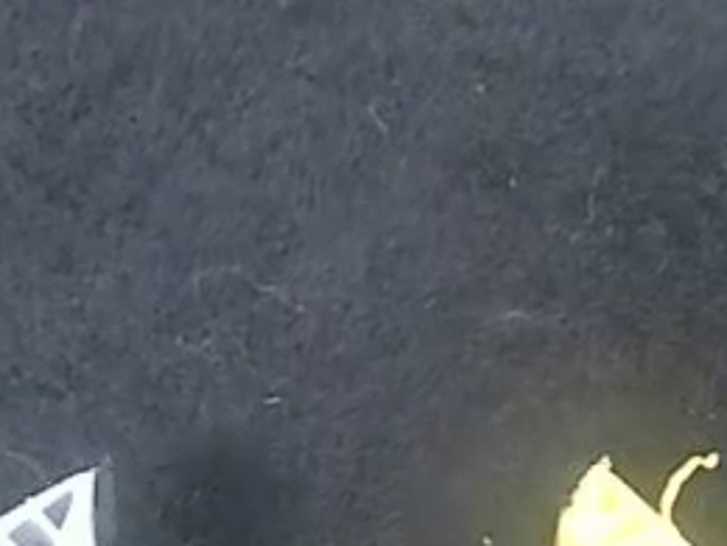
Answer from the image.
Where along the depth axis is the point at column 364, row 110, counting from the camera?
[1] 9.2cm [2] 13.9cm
2

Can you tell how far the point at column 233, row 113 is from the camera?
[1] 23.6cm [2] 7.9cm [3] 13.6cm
3

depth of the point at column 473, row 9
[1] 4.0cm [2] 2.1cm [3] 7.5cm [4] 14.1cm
4

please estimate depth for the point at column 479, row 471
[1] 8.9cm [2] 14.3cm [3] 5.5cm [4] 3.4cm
2

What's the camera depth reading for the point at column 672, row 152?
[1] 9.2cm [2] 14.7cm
2

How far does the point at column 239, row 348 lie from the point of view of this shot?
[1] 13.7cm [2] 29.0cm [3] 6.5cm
1

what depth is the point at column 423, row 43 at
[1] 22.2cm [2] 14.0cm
2

